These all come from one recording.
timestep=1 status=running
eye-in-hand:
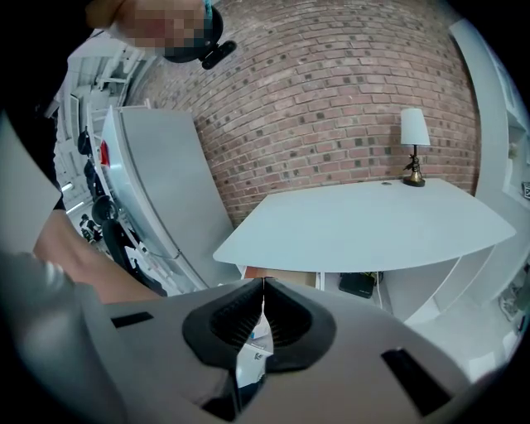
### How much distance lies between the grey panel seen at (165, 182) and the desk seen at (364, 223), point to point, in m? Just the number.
0.897

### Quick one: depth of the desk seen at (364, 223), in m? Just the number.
0.347

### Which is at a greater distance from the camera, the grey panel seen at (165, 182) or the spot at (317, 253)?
grey panel seen at (165, 182)

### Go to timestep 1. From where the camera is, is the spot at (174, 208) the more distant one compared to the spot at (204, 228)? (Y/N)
N

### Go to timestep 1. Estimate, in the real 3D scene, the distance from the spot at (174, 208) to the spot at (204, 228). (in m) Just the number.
0.247

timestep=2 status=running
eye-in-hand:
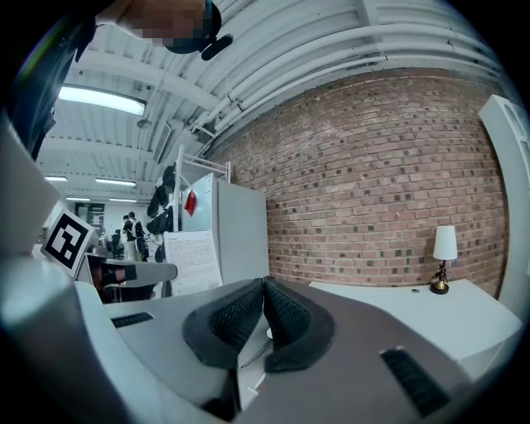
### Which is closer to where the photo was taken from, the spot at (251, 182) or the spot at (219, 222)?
spot at (219, 222)

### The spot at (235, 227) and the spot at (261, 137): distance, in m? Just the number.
1.055

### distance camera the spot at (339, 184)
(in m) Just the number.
0.813

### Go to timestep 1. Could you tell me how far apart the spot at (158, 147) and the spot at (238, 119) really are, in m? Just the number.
0.506

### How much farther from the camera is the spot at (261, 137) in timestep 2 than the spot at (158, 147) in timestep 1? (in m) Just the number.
0.761

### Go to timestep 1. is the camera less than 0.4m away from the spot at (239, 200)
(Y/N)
N

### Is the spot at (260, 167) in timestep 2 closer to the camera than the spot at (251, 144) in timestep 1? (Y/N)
N

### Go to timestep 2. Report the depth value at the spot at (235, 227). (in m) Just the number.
0.791

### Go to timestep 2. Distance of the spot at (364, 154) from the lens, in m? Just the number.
0.704

